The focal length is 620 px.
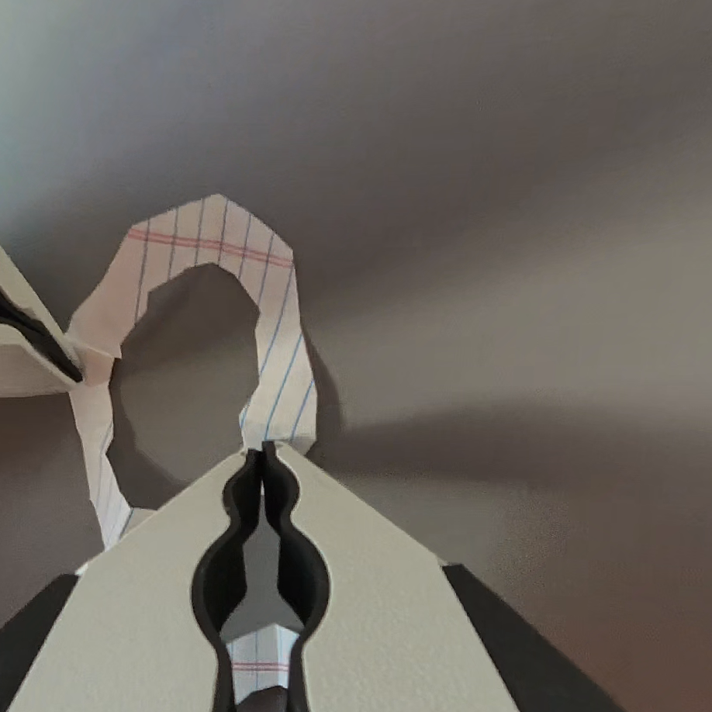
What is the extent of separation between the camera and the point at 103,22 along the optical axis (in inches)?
6.74

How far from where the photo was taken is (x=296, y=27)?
16.1cm

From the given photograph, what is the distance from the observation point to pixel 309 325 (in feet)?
0.506

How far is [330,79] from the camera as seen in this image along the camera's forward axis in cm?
15.9

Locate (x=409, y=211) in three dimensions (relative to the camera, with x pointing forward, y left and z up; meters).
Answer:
(0.153, -0.010, 0.029)

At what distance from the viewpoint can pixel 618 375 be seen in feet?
0.463

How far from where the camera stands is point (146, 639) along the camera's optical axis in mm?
74

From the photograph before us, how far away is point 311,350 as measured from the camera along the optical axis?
0.154 metres

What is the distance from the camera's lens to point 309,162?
15.8 centimetres

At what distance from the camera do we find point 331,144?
15.7 cm
